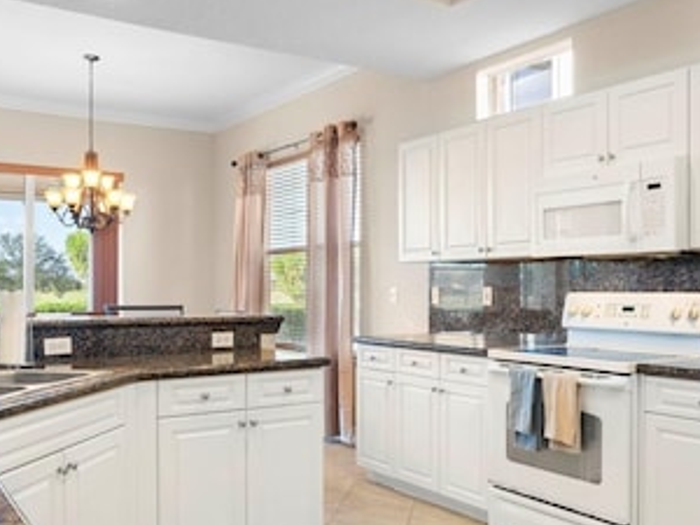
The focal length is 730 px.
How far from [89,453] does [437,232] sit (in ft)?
8.59

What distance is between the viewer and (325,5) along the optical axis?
3.65 m

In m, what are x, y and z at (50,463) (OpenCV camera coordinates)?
(-0.92, 0.62, 2.15)

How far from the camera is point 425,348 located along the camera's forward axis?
3970 mm

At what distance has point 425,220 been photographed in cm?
453

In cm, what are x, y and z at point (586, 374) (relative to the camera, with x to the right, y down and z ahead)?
(99, 48, 312)

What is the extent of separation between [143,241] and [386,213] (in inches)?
111

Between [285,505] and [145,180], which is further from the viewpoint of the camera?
[145,180]

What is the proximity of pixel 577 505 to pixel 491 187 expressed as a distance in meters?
1.74

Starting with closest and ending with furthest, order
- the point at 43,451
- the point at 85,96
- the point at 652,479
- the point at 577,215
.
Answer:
the point at 43,451, the point at 652,479, the point at 577,215, the point at 85,96

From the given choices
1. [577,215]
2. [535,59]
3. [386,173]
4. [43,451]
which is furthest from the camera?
[386,173]

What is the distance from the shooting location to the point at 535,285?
423 centimetres

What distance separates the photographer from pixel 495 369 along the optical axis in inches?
139

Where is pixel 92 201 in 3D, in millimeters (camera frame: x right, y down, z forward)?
(-1831, -424, 5056)

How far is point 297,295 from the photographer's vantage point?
20.0ft

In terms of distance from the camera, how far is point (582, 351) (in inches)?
139

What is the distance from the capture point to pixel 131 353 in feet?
10.8

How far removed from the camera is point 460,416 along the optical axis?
12.5ft

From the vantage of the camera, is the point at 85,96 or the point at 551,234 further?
the point at 85,96

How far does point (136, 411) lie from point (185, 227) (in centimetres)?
460

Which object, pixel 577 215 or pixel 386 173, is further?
pixel 386 173

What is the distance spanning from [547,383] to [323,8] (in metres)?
2.10

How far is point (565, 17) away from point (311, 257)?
251cm
